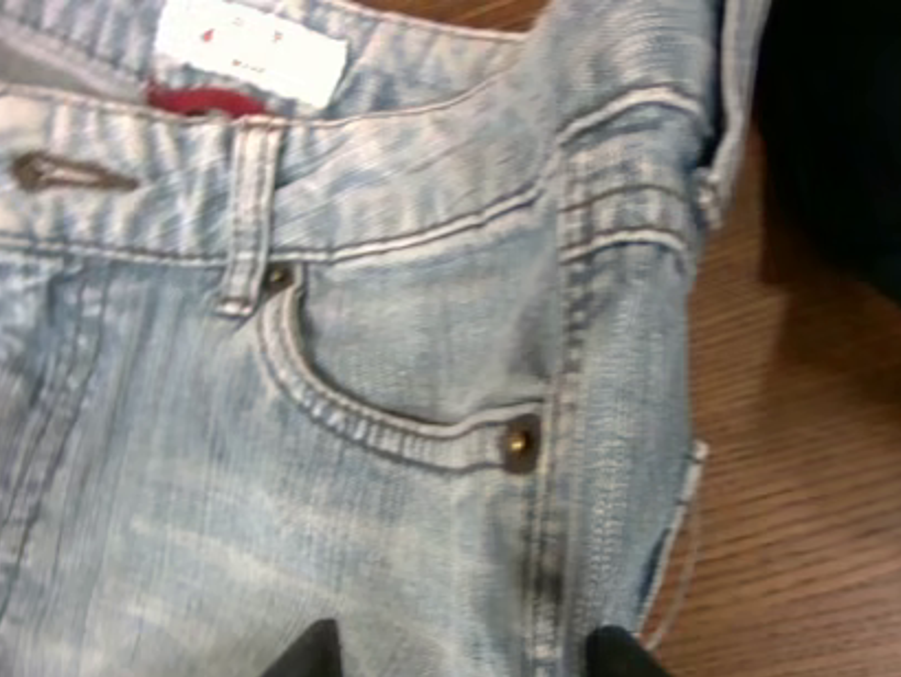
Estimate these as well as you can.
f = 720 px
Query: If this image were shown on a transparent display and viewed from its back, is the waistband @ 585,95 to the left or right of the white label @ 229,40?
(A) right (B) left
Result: (B)
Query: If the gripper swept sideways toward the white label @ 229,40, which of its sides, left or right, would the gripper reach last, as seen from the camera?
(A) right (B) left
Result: (B)
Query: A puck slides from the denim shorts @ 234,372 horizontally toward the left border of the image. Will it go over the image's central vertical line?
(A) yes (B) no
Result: (B)
